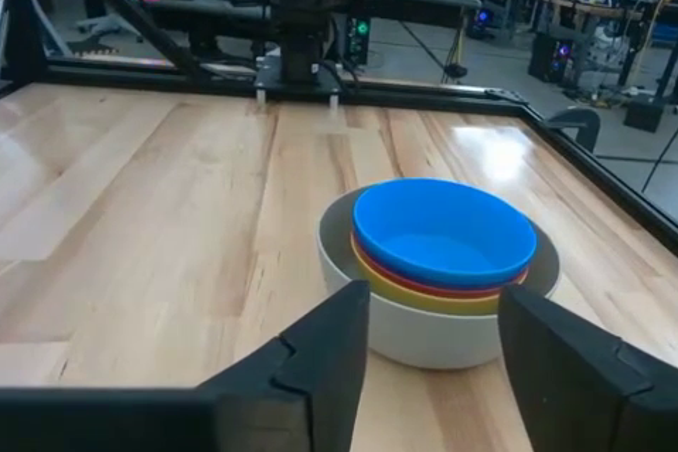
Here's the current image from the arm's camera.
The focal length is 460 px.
Measured from the fingertips, the blue bowl seen at (x=446, y=231) is 245 mm away.
Measured along the approach axis, the fingertips are short of the red bowl seen at (x=411, y=285) by 130 mm.
The approach-axis offset between the TCP and the grey bowl seen at (x=432, y=343) is 120 mm.
In the left-right direction, the red bowl seen at (x=411, y=285) is displaced from the claw by 4 mm left.
The along-axis distance from the fingertips to the yellow bowl seen at (x=438, y=303) works out to 124 mm.
In the camera picture, the jaws need to travel toward the yellow bowl seen at (x=438, y=303) by going down.
